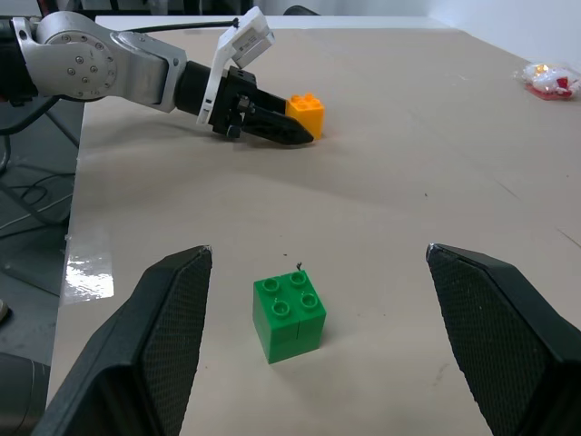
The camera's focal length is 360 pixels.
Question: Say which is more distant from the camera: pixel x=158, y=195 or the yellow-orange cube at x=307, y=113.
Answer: yellow-orange cube at x=307, y=113

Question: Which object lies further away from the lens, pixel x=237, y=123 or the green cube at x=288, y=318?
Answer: pixel x=237, y=123

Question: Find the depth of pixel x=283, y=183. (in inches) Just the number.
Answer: 12.8

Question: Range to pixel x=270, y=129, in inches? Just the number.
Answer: 13.8

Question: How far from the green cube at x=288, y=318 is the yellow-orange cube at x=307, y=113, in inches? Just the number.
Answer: 9.2

